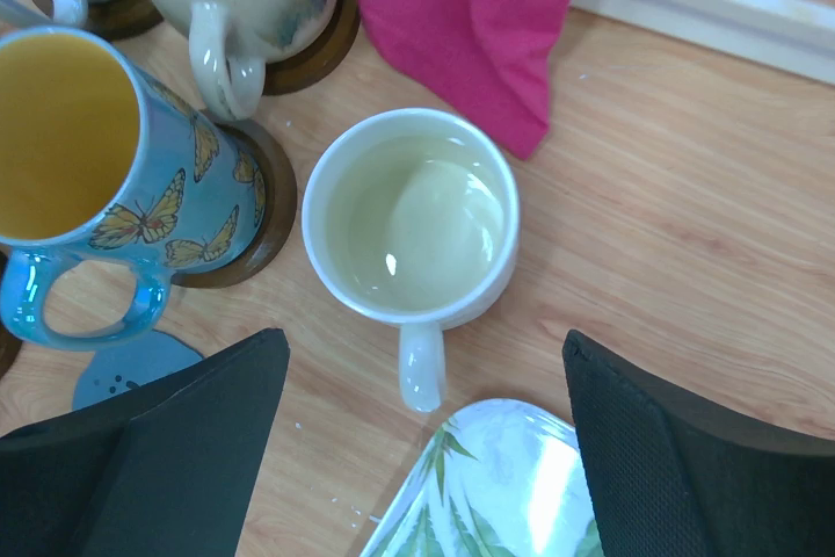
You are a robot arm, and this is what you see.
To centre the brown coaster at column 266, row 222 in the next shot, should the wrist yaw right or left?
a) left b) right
a)
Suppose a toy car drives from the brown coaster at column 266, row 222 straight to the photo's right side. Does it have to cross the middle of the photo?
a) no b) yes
b)
